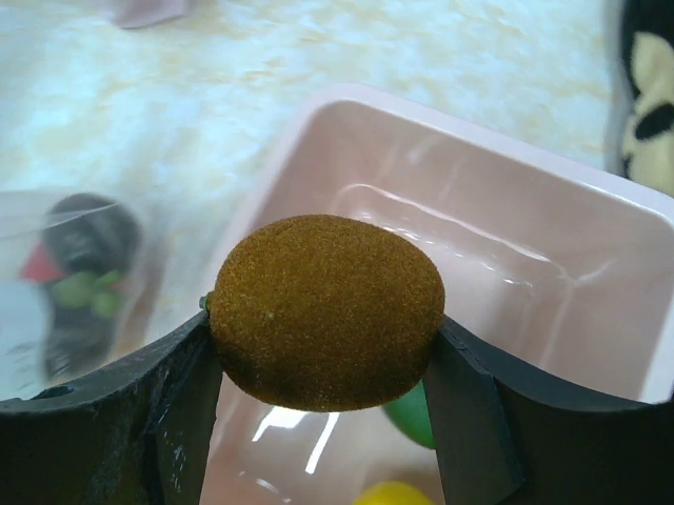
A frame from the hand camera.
How much farther than pixel x=533, y=348 is pixel x=186, y=76 from the camera? 10.8 centimeters
State how much farther from the camera pixel x=254, y=56 is than pixel x=591, y=337. 16.6 centimeters
Under 90 centimeters from the camera, pixel x=201, y=197? yep
In the actual world, pixel x=591, y=337 is how far from pixel x=201, y=68? 40.6 centimeters
Say the depth of pixel x=201, y=68. 40.9 centimeters
How far does the camera sit from pixel x=559, y=94? 36.1 centimeters
What is the true 3D distance from pixel x=533, y=348 to pixel x=186, y=76? 39.9 centimeters
